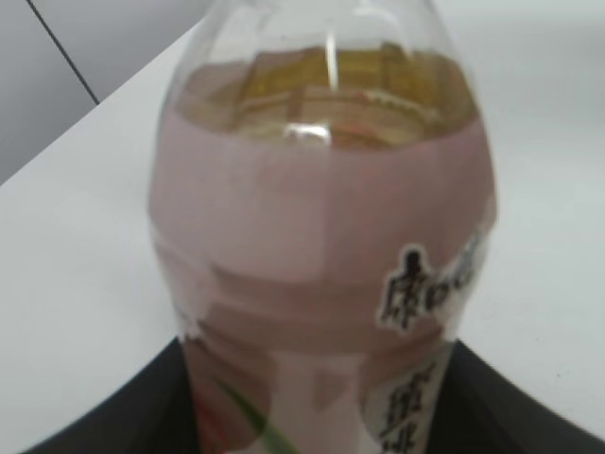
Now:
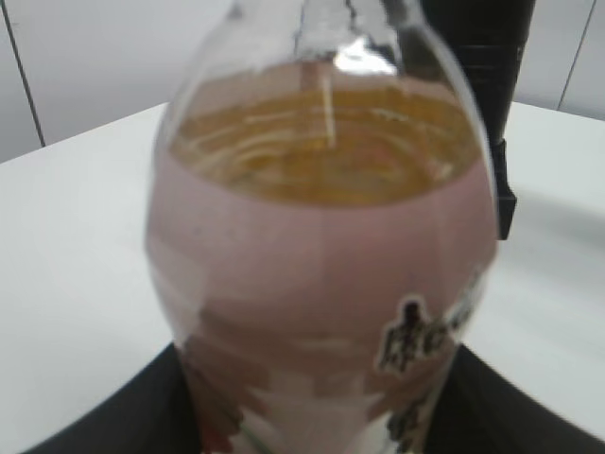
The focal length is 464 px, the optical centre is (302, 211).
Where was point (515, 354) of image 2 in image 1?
[587, 206]
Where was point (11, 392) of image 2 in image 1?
[131, 329]
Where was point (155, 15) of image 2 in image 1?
out of view
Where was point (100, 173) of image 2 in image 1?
[150, 120]
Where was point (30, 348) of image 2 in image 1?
[136, 290]
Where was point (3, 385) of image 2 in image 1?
[123, 324]
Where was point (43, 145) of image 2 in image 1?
[97, 103]
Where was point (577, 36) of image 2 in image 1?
out of view
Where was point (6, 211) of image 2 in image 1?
[82, 177]
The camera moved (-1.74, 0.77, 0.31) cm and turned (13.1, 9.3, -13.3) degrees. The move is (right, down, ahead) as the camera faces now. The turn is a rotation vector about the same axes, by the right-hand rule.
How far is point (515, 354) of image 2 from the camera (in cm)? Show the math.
In image 1: (587, 206)
Lens distortion: small
Without the rotation = (587, 206) rotated by (-13.1, -9.3, 13.3) degrees = (483, 364)
Disparity in x = 483 - 515 = -32 px
Pixels from centre = 483 - 302 = 181 px
Depth = (focal length * move right - pixels from centre * move ahead) / disparity = (464 * (-1.74) - 181 * 0.31) / (-32) = (-807.36 - 56.11) / (-32) = -863.47 / (-32) = 27.0 cm
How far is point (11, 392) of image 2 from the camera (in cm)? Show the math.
In image 1: (131, 329)
Lens distortion: small
Without the rotation = (131, 329) rotated by (-13.1, -9.3, 13.3) degrees = (-21, 405)
Disparity in x = -21 - 11 = -32 px
Pixels from centre = -21 - 302 = -323 px
Depth = (focal length * move right - pixels from centre * move ahead) / disparity = (464 * (-1.74) - (-323) * 0.31) / (-32) = (-807.36 - (-100.13)) / (-32) = -707.23 / (-32) = 22.1 cm
